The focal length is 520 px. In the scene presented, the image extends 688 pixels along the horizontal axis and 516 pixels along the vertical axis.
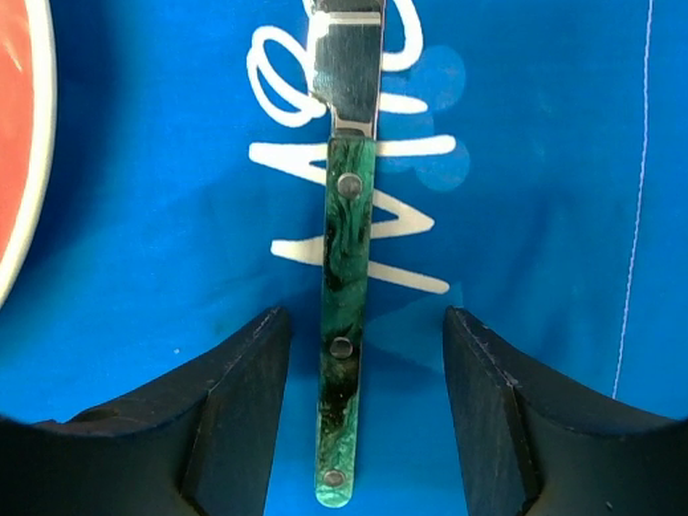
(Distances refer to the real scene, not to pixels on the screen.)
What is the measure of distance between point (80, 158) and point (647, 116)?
144 millimetres

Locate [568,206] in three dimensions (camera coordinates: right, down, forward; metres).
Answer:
(0.060, -0.014, 0.137)

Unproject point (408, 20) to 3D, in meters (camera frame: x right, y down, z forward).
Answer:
(0.015, -0.056, 0.121)

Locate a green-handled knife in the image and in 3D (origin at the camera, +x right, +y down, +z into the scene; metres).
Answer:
(345, 313), at (0.001, 0.015, 0.145)

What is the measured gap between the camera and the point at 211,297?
14.7 cm

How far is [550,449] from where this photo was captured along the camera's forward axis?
0.06 meters

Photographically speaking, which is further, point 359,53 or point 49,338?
point 49,338

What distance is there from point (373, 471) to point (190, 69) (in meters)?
0.13

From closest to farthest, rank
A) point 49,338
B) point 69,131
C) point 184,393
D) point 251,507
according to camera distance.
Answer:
point 184,393 → point 251,507 → point 69,131 → point 49,338

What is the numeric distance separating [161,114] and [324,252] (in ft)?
0.17

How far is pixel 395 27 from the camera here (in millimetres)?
122

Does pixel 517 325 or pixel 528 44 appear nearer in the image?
pixel 528 44

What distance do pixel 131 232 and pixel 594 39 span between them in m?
0.13

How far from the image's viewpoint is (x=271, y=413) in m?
0.12

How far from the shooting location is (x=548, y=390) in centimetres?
8.4

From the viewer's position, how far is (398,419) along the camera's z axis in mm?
161

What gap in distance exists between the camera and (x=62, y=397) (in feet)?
0.52

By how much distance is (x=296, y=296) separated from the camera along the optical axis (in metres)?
0.15
